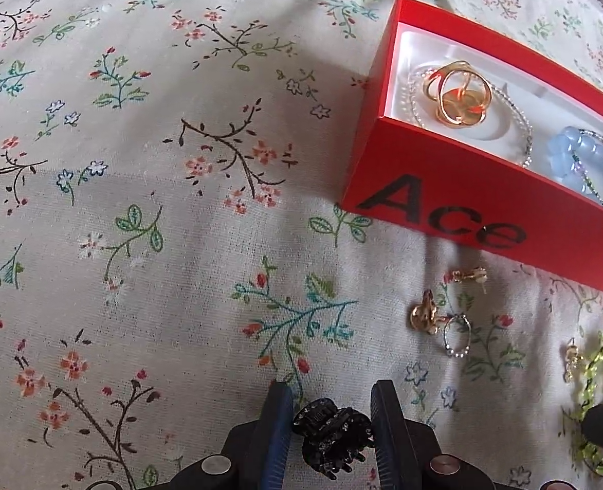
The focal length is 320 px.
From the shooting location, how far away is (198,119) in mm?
161

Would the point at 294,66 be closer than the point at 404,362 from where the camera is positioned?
No

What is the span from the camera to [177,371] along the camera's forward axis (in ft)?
0.40

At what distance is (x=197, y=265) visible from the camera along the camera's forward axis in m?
0.14

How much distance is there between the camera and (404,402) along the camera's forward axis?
0.13m

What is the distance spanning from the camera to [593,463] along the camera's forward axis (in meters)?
0.12

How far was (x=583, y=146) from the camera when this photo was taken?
0.14m

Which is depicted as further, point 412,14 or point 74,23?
point 74,23

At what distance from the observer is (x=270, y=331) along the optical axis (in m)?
0.13

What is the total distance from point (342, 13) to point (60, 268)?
213mm

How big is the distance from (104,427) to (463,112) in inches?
7.22

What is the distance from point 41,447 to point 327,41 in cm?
24.0

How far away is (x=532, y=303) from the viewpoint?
0.15 m

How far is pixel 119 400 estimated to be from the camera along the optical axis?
11.4cm

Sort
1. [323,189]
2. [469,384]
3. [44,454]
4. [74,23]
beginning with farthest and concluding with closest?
[74,23] → [323,189] → [469,384] → [44,454]

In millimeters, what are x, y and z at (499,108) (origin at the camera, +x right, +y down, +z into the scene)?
(93, -68, 156)

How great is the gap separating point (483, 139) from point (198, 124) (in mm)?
124

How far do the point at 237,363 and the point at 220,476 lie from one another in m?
0.06

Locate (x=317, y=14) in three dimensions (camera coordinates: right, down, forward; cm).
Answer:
(0.7, -14.6, 20.7)

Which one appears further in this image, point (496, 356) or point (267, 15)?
point (267, 15)

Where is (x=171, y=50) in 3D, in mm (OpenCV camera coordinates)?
(-74, -110, 183)

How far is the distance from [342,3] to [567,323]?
23.5 cm

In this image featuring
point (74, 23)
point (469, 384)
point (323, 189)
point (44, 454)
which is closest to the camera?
point (44, 454)
